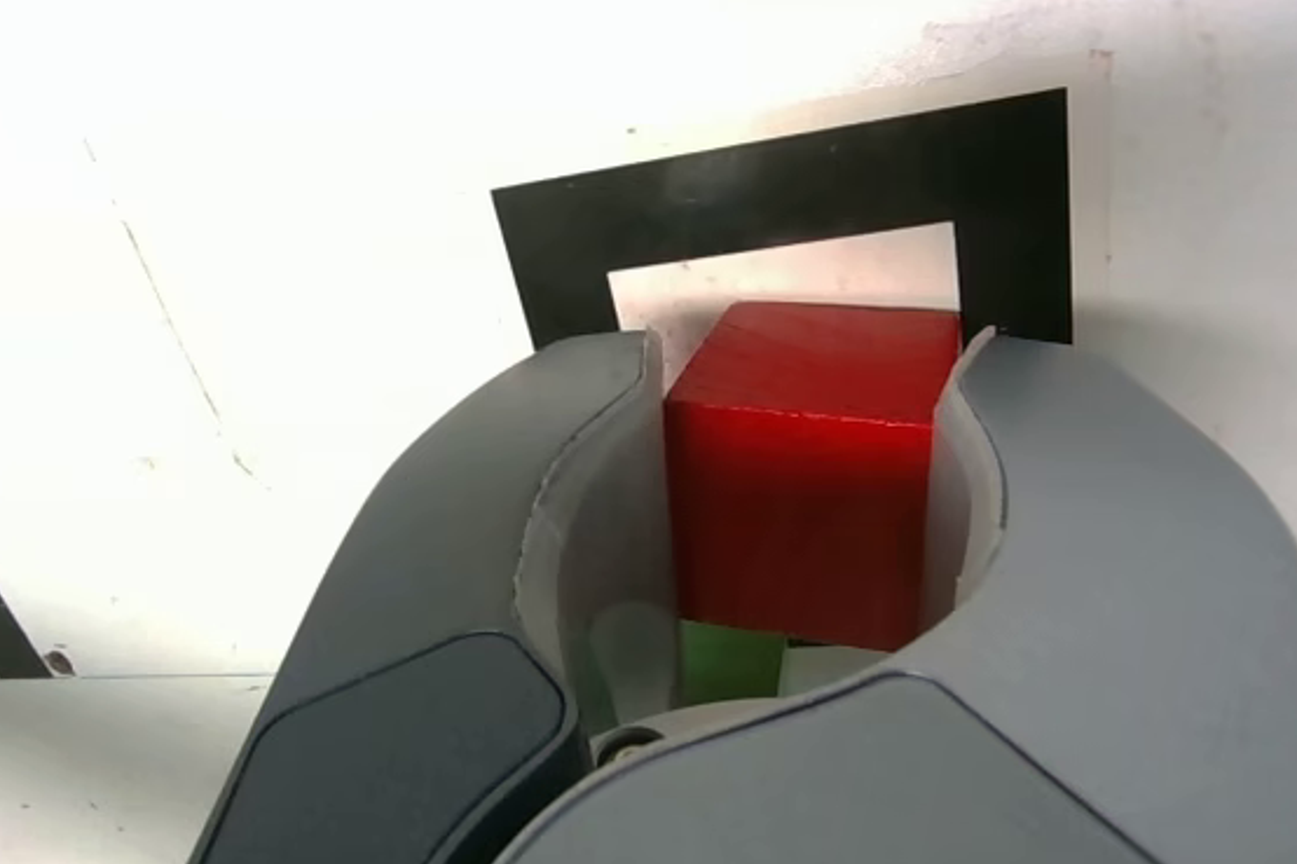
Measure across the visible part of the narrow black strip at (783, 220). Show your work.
Real size ≈ 9.8 cm
Opposite edges: (502, 226), (1069, 215)
Size in pixels = sqrt((1069 - 502)^2 + (226 - 215)^2) = 567 px
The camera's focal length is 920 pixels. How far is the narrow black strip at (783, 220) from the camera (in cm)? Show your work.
Distance from the camera = focal length * real size / size in pixels = 920 * 9.8 / 567 = 15.9 cm
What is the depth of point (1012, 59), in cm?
14.0
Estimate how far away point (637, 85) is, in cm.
15.3
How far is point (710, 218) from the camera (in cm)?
16.1
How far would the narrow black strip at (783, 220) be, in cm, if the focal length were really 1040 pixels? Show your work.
Distance from the camera = focal length * real size / size in pixels = 1040 * 9.8 / 567 = 18.0 cm
